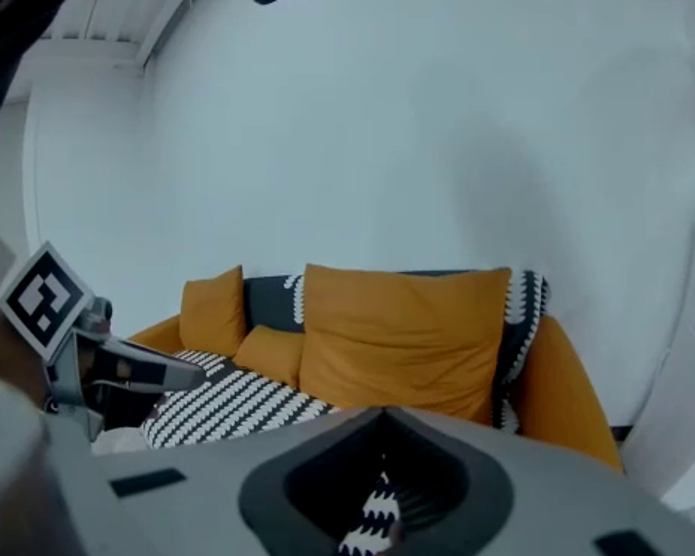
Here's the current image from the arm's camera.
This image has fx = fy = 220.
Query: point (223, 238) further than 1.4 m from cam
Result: No
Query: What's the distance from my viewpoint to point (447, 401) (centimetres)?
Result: The camera is 36.8 cm from point (447, 401).
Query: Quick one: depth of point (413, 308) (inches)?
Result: Roughly 17.3 in.
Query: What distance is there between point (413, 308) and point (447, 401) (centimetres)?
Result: About 19.7 cm.
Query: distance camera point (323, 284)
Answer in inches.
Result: 23.8 in.
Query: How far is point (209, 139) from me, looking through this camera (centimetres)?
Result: Its depth is about 98.9 cm.
